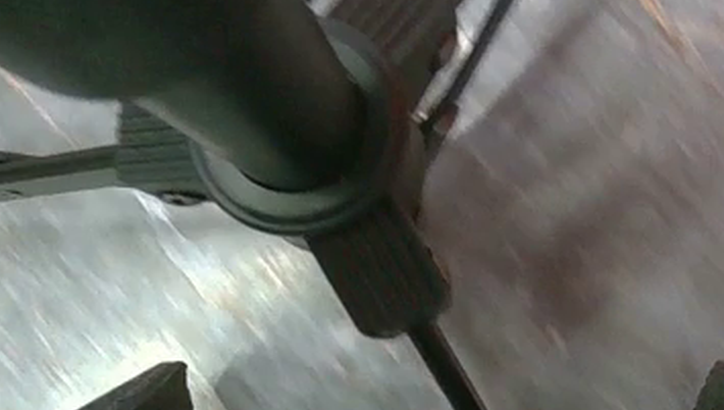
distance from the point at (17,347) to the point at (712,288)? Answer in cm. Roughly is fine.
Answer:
13 centimeters.
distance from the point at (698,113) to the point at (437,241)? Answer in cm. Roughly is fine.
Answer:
5 centimeters.
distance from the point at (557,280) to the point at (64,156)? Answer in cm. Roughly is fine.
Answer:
9 centimeters.
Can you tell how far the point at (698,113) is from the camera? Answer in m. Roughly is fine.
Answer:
0.16 meters.
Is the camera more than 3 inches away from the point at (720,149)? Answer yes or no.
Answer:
Yes.
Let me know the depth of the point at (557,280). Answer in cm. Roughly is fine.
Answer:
16 centimeters.
